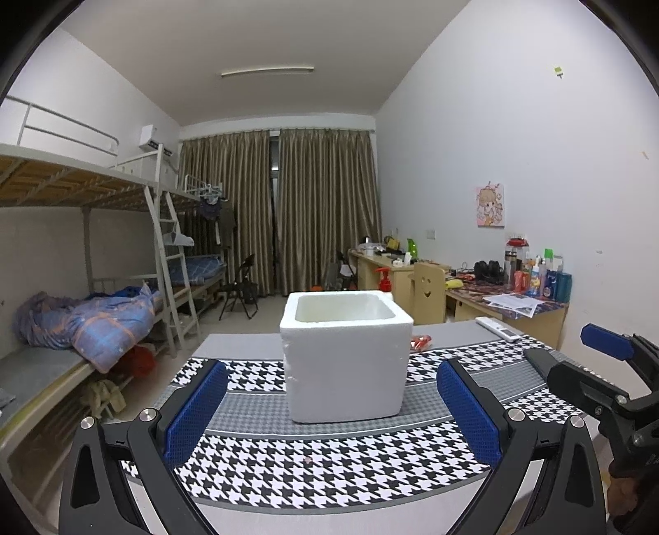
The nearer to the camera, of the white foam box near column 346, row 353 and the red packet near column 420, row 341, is the white foam box.
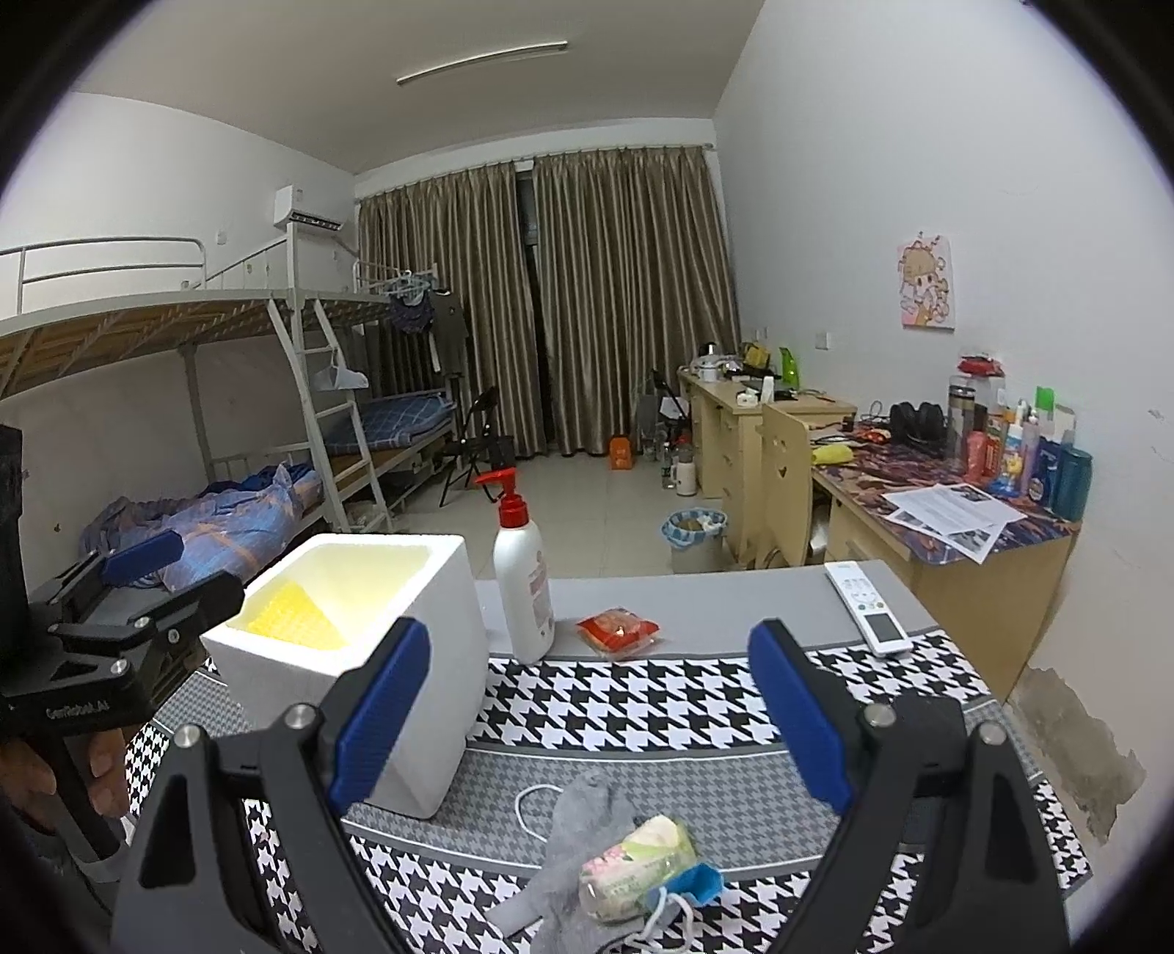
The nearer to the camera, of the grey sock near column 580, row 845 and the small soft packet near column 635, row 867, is the small soft packet.
